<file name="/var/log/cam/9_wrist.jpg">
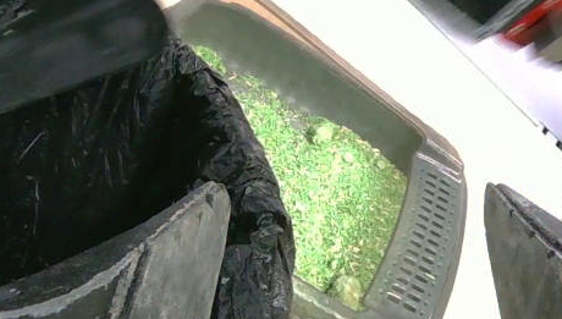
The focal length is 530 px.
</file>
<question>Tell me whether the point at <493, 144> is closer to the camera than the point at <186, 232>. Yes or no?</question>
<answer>no</answer>
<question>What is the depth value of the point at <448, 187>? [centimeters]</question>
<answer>51.3 cm</answer>
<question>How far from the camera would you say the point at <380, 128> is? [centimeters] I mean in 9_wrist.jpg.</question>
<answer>57.1 cm</answer>
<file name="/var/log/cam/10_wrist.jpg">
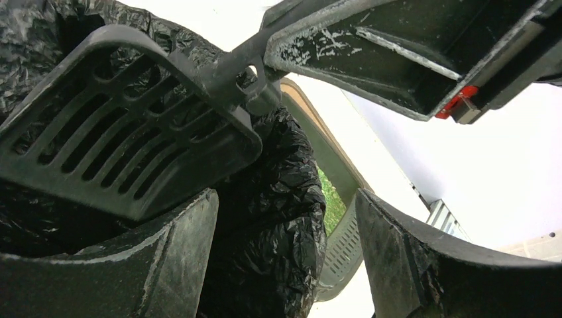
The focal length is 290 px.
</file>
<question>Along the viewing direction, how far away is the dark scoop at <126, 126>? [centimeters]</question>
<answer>14.3 cm</answer>
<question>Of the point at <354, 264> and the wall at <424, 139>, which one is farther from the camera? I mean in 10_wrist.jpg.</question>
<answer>the wall at <424, 139></answer>
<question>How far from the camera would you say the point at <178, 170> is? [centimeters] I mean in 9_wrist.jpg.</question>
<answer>22.0 cm</answer>
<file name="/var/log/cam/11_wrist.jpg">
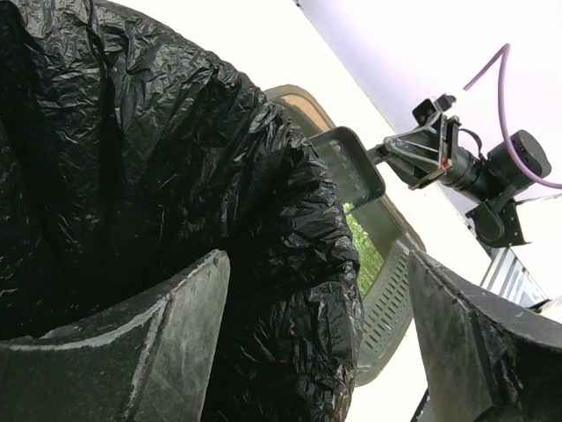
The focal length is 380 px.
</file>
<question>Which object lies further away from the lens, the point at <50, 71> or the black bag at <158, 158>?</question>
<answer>the black bag at <158, 158></answer>
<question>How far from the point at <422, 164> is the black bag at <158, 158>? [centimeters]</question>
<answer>37.2 cm</answer>
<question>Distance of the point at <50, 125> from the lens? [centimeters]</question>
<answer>19.9 cm</answer>
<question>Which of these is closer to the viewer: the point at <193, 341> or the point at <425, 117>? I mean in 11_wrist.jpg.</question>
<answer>the point at <193, 341></answer>
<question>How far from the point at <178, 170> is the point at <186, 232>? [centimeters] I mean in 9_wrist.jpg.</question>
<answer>10.4 cm</answer>
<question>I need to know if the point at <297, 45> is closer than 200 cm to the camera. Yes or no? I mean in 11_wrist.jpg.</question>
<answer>yes</answer>
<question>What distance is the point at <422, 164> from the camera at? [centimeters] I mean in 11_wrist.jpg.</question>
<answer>48.6 cm</answer>
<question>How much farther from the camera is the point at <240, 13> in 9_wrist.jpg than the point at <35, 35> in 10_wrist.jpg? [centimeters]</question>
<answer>34.5 cm</answer>
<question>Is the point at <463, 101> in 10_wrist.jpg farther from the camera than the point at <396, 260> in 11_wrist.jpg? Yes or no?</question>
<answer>no</answer>
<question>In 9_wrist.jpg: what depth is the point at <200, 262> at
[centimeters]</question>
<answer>12.7 cm</answer>
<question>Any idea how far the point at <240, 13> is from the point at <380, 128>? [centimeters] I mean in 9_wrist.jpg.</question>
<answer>19.4 cm</answer>
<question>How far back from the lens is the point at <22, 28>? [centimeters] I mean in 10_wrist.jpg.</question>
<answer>15.3 cm</answer>
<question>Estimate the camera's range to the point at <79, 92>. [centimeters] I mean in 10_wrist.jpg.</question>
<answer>12.0 cm</answer>
